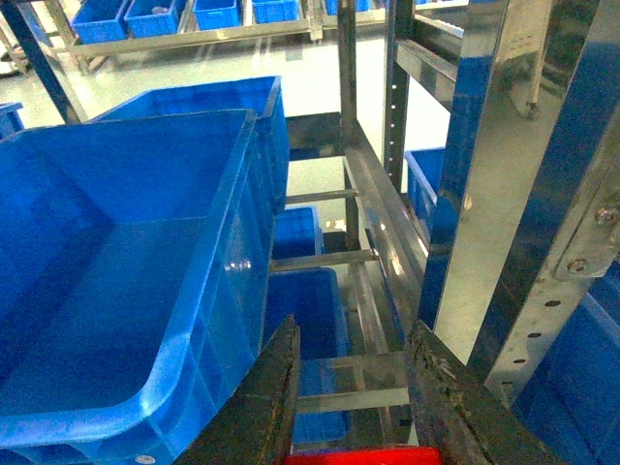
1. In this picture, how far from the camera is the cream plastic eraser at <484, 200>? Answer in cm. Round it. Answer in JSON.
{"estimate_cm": null}
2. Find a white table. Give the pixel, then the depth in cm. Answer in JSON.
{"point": null, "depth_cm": null}
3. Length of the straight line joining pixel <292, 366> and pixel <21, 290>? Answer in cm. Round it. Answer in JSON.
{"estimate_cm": 56}
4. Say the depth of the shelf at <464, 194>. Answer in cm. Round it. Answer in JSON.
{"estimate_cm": 20}
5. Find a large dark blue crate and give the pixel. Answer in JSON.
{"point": [218, 281]}
